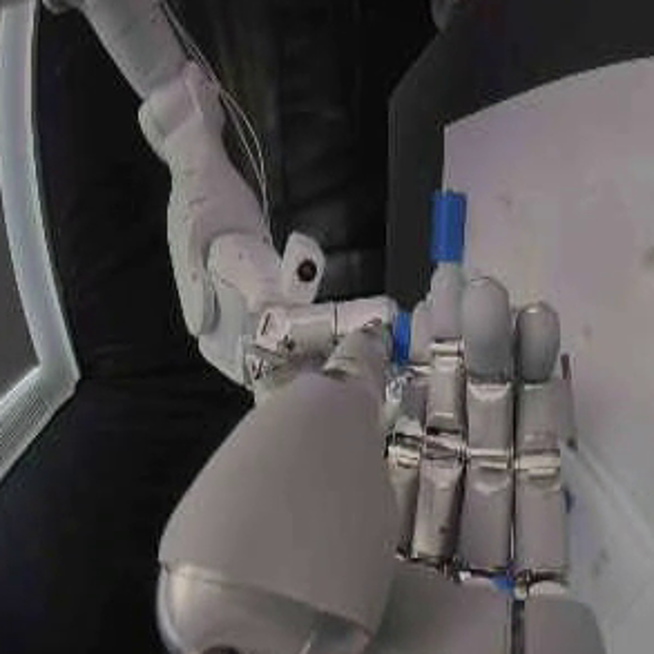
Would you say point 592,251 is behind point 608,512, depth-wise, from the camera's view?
Yes
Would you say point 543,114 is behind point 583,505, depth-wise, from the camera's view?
Yes
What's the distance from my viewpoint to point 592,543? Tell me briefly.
In camera coordinates, point 592,543 has a depth of 0.102 m.
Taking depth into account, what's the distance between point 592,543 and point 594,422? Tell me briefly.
The estimated distance from point 594,422 to point 592,543 is 0.053 m.
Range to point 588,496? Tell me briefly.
Point 588,496 lies at roughly 0.111 m from the camera.
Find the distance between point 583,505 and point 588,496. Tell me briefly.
The distance of point 583,505 from point 588,496 is about 0.005 m.
